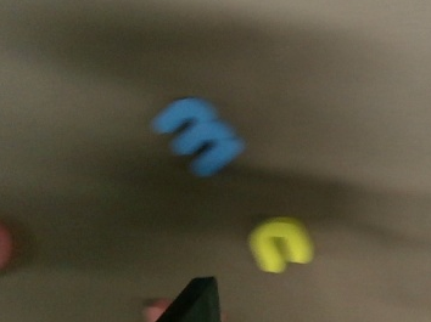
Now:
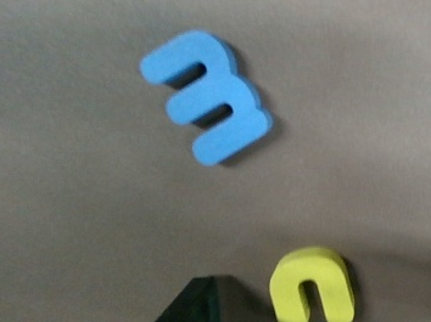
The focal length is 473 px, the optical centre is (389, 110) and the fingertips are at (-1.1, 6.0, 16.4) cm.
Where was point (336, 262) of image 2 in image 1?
[296, 224]
